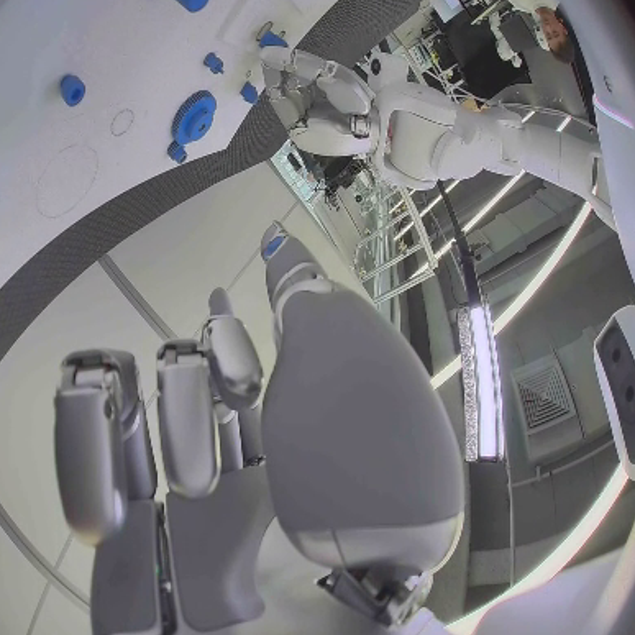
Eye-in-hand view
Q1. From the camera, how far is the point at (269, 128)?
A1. Roughly 48.3 centimeters.

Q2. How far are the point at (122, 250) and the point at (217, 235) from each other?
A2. Roughly 51.3 centimeters.

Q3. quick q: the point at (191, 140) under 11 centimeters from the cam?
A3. Nope.

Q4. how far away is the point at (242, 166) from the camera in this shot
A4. Roughly 55.7 centimeters.

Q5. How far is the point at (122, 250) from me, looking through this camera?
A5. Roughly 70.4 centimeters.

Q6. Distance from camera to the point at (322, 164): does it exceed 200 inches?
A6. Nope.

